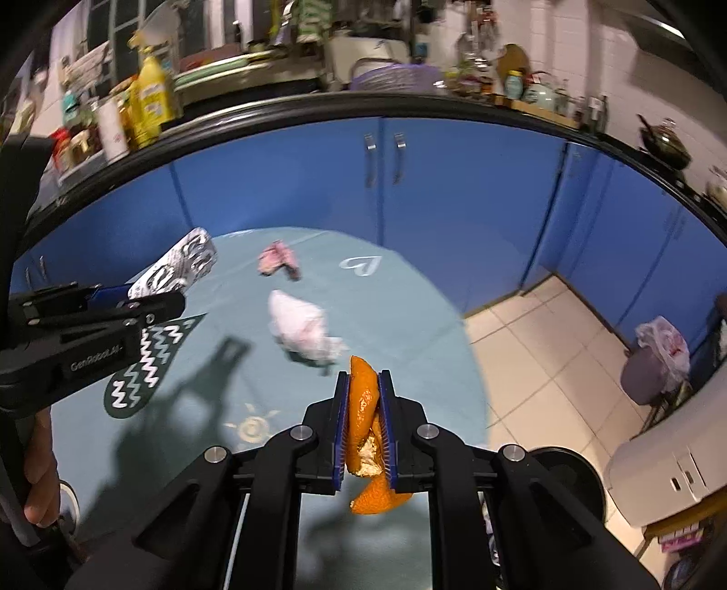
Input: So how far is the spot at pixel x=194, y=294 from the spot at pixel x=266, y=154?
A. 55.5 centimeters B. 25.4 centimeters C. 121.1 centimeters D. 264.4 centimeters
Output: B
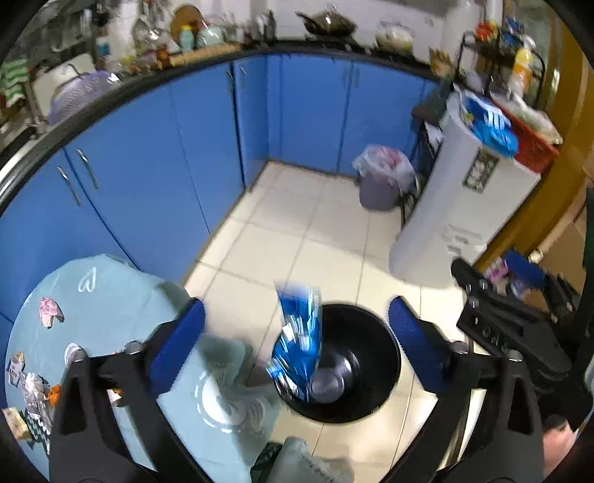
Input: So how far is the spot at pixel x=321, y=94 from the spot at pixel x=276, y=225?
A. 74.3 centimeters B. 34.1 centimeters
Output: A
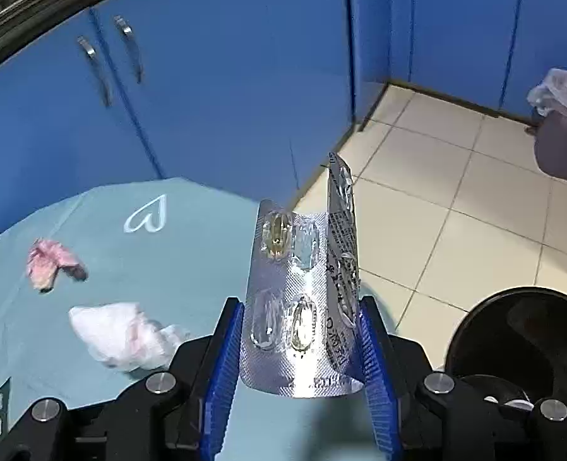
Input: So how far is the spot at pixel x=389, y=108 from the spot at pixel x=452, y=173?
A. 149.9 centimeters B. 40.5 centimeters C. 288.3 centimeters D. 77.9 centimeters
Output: B
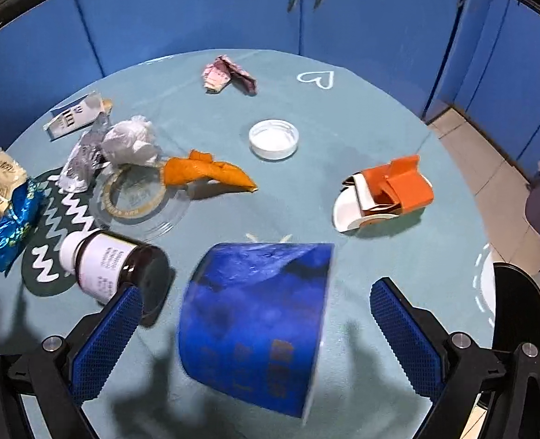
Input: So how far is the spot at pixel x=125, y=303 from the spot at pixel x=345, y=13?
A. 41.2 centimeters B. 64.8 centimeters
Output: B
